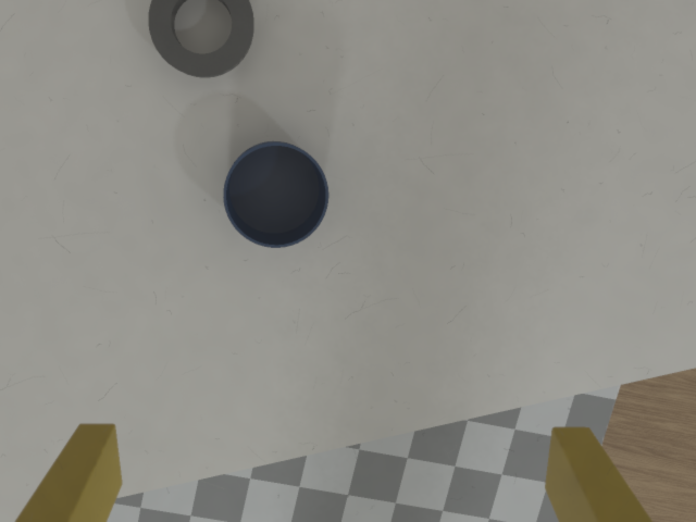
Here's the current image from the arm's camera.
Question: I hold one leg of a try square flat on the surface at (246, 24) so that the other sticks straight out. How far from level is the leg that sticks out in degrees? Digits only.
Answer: 90

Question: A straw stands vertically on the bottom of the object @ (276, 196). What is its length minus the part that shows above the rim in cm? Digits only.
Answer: 3

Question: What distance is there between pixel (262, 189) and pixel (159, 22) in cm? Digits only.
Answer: 11

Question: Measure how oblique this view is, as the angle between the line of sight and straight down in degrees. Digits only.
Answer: 14

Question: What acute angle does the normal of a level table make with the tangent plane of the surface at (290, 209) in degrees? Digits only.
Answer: 90

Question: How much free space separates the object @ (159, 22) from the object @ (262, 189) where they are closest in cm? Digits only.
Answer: 4

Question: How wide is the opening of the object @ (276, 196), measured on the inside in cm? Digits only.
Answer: 5

